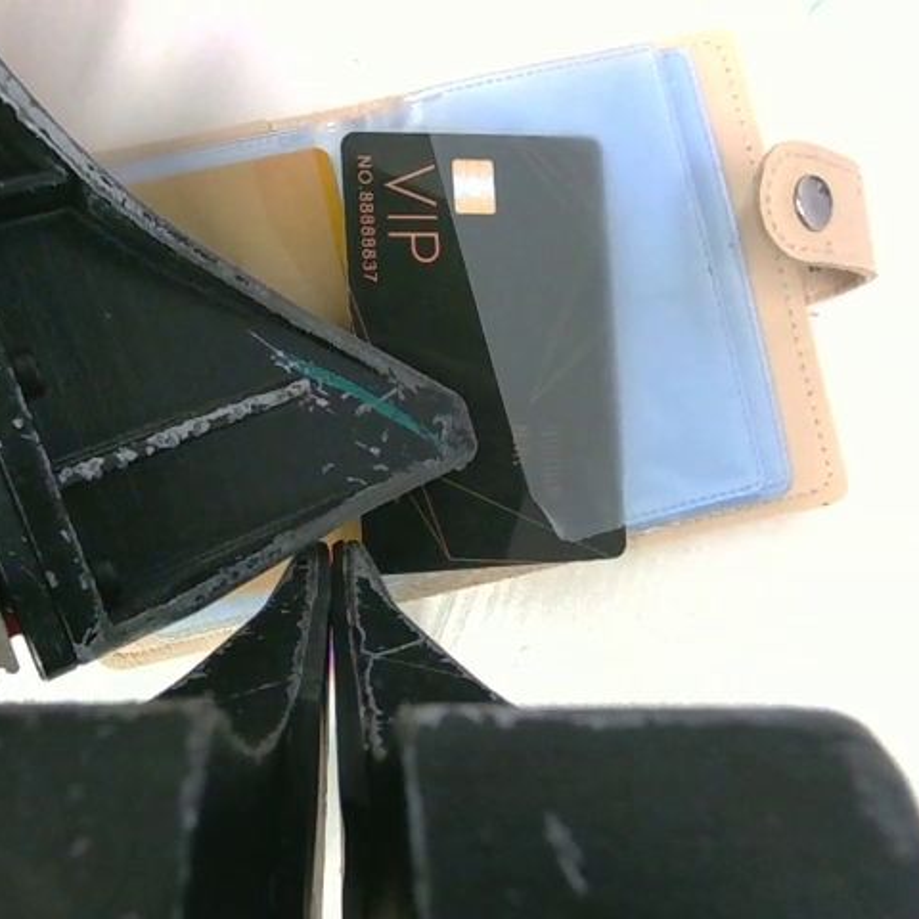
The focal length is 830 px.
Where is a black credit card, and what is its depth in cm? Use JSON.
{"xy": [481, 291], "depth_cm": 16.1}
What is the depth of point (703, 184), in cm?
17.2
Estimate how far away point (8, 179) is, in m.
0.108
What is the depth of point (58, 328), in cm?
11.4
